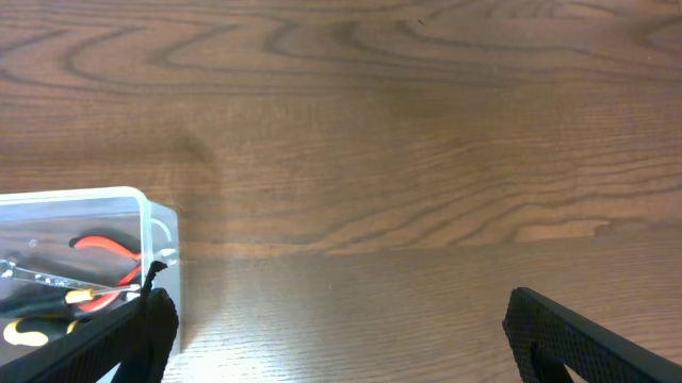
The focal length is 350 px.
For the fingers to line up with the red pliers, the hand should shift 10.6 in to the left.
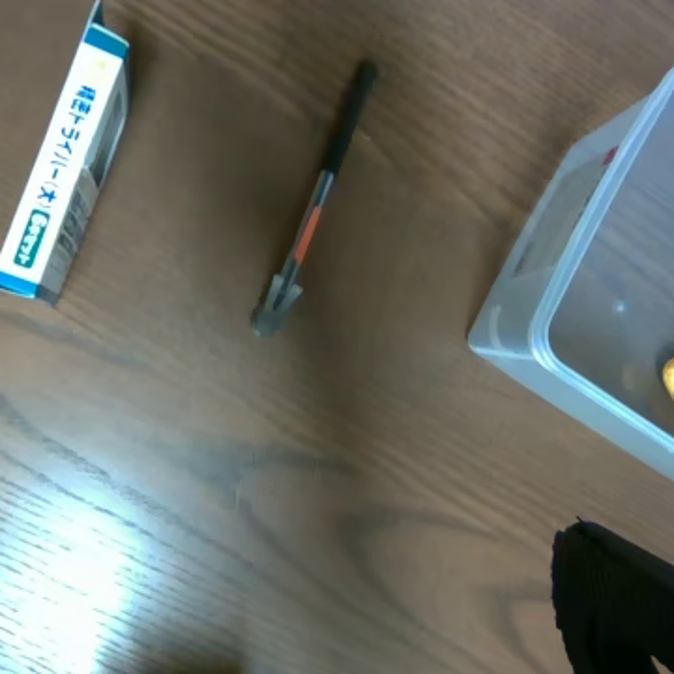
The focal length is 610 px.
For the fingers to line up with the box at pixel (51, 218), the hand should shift 3.8 in to the left.
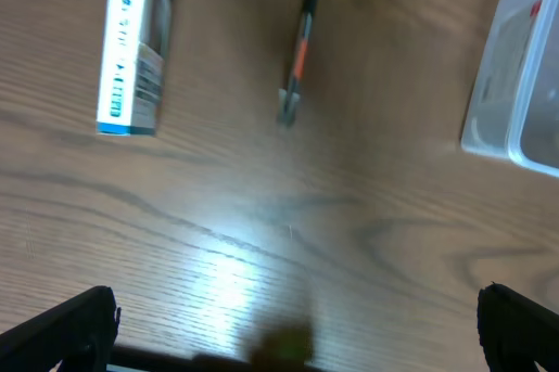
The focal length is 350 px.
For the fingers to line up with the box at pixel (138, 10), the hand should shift 4.7 in to the left.
